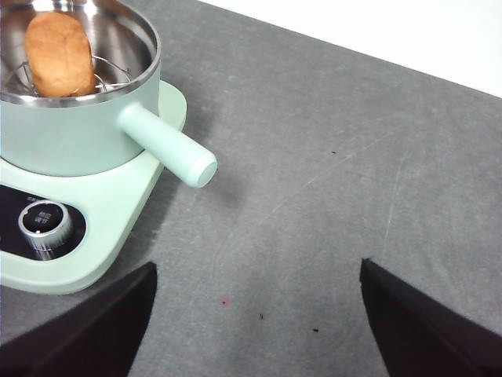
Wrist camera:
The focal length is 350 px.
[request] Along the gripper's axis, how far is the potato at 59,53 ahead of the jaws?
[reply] approx. 7.6 inches
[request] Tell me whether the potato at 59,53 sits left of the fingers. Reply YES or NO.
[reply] YES
